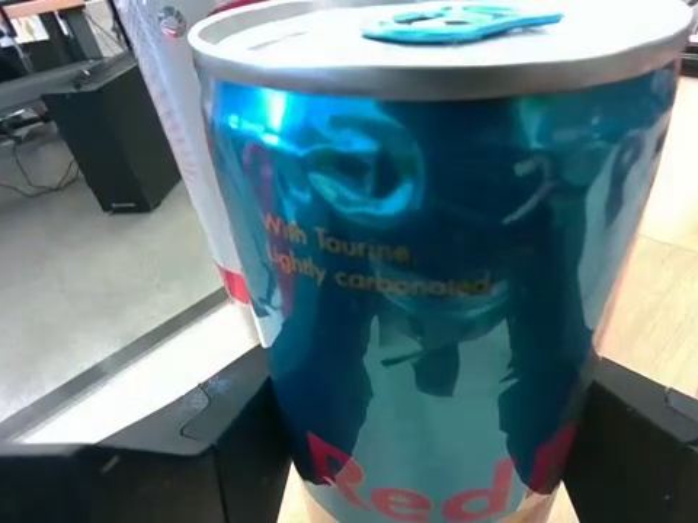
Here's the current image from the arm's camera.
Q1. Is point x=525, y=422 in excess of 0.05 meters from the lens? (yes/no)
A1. yes

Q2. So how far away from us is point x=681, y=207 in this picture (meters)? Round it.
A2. roughly 0.3 meters

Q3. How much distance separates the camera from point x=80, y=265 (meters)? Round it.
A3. roughly 1.9 meters

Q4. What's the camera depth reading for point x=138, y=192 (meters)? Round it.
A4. roughly 2.1 meters

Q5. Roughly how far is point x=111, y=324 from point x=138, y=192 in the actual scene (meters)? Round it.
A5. roughly 0.7 meters

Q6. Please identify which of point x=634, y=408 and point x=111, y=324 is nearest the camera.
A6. point x=634, y=408

